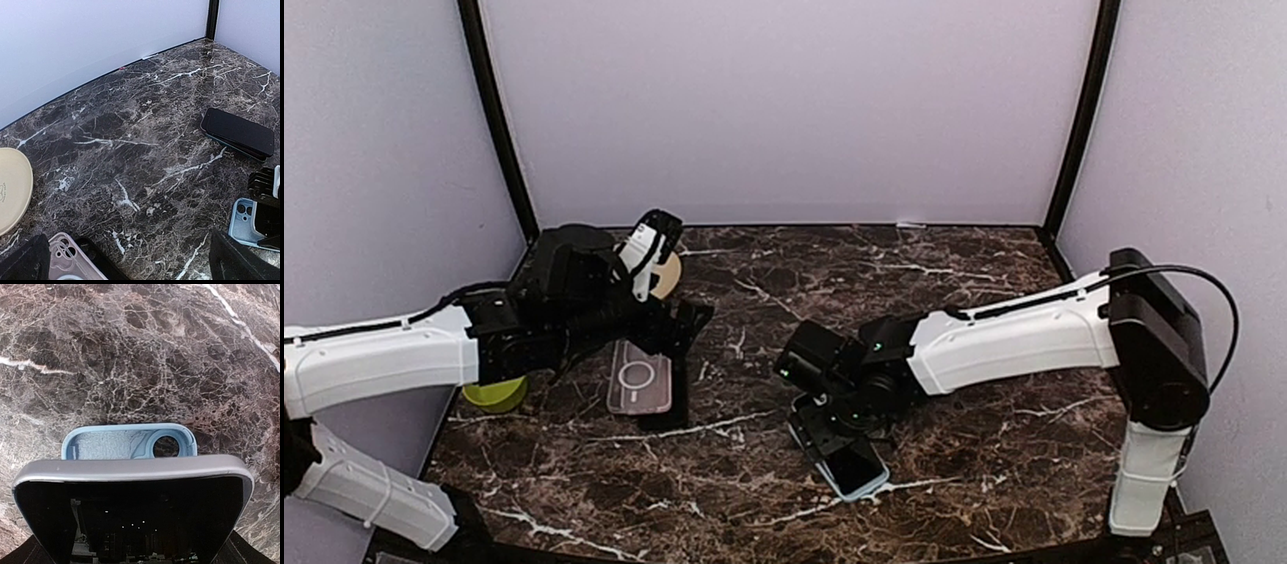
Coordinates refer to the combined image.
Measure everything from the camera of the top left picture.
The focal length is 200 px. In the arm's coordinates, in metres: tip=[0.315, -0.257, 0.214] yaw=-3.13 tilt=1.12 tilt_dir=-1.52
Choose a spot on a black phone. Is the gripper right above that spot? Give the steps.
Black phone: at (238, 133)
Going straight down, the gripper lands at: (139, 269)
Offset right in the picture: about 0.202 m
Offset up in the picture: about 0.215 m
Picture right, in the arm's axes = (cos(yaw), sin(yaw)) = (cos(-3.13), sin(-3.13)) = (-1.000, -0.012)
Picture up, in the arm's axes = (-sin(yaw), cos(yaw)) = (0.012, -1.000)
Move = offset right * picture right + offset up * picture up = 0.202 * (-1.000, -0.012) + 0.215 * (0.012, -1.000) = (-0.199, -0.217) m
Goal = tip + move = (0.315, -0.257) + (-0.199, -0.217) = (0.116, -0.474) m
Length of the move = sqrt((-0.199)^2 + (-0.217)^2) = 0.294 m
Lined up (within 0.02 m)? 0.294 >= 0.02, so no
